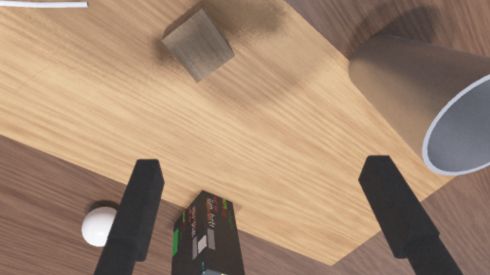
1. what sideways move puts the gripper in line with the box @ <205, 254>? Answer in a sentence.
It comes to 36 millimetres left.
2. Which side of the fingers is the cup @ <432, 85> on, and how far over? Answer in a sentence.
I'd say 105 millimetres right.
3. is it lined up with the block @ <197, 43> within 20 millimetres or not
no
4. Straight-line distance, gripper fingertips to the ball @ <98, 225>? Answer in a sentence.
The gap is 235 millimetres.
